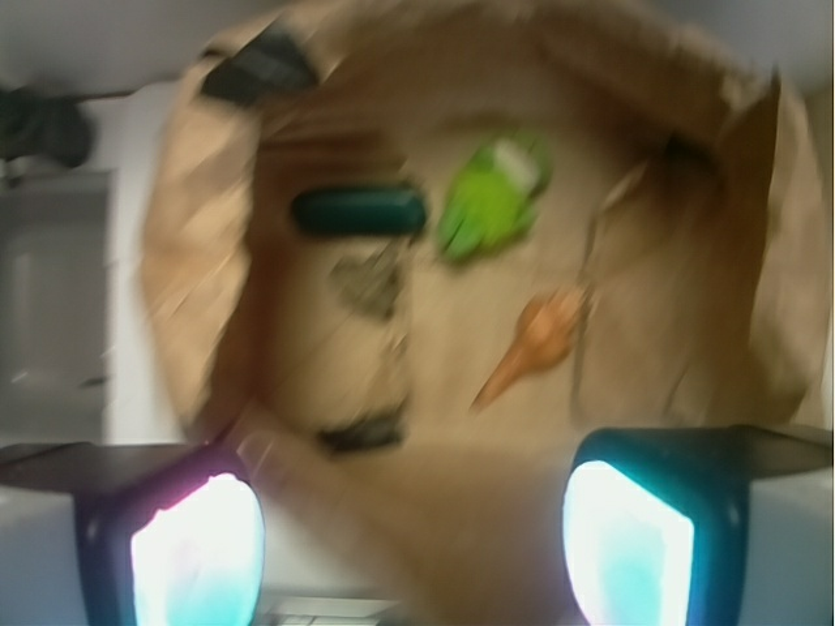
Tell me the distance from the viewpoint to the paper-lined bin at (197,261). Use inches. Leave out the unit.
5.3
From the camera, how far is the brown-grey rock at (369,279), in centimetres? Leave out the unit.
21.5
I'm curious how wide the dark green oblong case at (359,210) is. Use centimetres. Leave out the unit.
2.5
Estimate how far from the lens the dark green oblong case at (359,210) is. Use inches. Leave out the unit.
8.8
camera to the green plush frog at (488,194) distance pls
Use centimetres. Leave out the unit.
21.4
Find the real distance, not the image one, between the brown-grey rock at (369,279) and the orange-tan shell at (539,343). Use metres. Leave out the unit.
0.093
